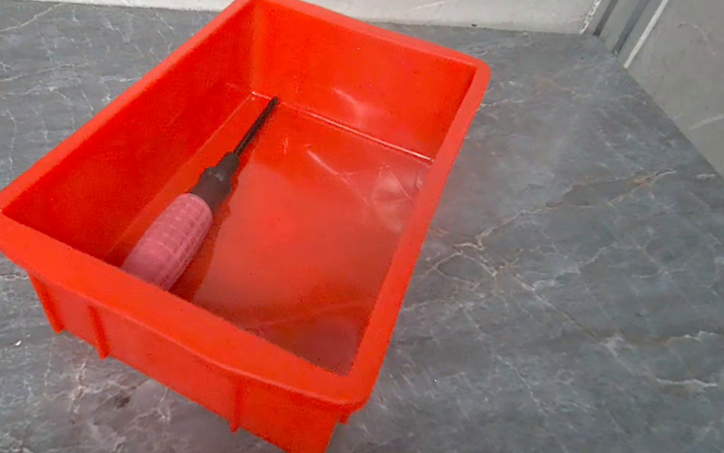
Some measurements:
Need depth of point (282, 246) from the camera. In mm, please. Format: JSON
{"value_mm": 238}

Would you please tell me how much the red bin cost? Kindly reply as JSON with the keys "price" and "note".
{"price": null, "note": "I can't tell the price of the bin from the photo."}

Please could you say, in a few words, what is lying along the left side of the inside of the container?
A screwdriver with a pink handle

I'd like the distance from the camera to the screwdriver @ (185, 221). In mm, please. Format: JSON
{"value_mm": 207}

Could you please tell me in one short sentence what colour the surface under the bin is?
The surface is grey with paler veins.

